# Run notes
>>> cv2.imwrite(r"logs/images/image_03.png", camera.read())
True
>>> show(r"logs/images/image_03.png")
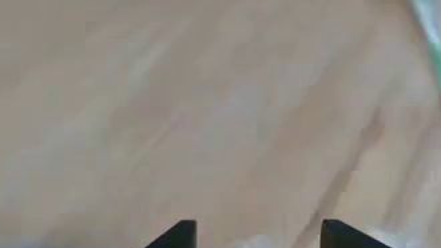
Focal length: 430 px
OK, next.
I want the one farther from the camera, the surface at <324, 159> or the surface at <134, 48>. surface at <324, 159>
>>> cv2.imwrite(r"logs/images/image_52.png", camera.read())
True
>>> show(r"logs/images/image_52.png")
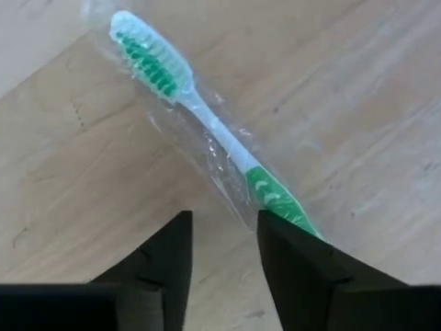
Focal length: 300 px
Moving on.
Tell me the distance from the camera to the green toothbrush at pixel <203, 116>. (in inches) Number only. 4.0
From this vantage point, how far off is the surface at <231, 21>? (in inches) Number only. 4.0
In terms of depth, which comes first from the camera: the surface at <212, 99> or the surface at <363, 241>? surface at <212, 99>
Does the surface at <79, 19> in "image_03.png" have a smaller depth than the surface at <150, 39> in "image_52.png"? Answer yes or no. No.
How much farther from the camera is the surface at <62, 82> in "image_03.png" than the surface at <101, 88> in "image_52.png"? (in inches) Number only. 2.5
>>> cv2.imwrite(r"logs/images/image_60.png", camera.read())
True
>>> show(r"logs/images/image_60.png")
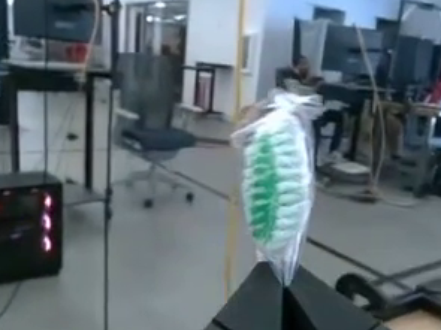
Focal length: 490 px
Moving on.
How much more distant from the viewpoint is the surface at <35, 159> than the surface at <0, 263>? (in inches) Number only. 46.7
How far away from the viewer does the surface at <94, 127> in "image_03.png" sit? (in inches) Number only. 6.5
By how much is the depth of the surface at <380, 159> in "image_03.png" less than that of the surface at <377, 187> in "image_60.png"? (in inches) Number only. 172.3
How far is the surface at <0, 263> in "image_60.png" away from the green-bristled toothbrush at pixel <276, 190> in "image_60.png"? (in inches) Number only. 94.5
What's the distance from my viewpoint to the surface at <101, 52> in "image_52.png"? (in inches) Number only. 3.7
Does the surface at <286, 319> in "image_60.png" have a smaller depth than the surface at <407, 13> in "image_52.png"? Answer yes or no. Yes.
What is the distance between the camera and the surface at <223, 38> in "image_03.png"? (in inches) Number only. 8.4
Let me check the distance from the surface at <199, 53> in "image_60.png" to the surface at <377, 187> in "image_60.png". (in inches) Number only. 93.1
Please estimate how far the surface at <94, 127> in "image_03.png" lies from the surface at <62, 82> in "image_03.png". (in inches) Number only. 0.8
